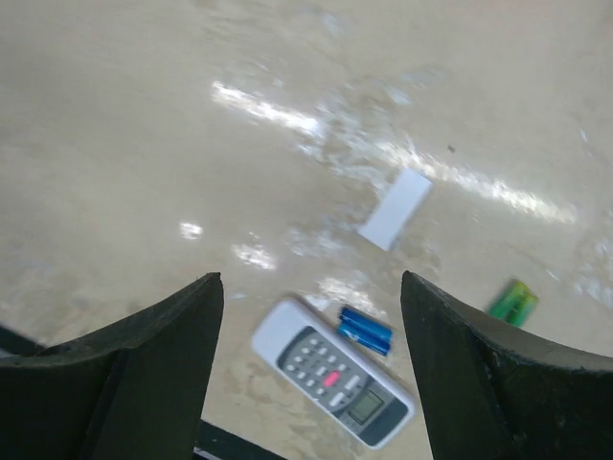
Q: Measure the width of the slim white remote control from the image. In inches, please. Don't use digits.
A: Two inches
Q: how long the slim white remote control in real life
In inches, please. Don't use digits.
A: Five inches
Q: What's the depth to the slim white remote control (inches)? Don't use digits.
A: Eleven inches
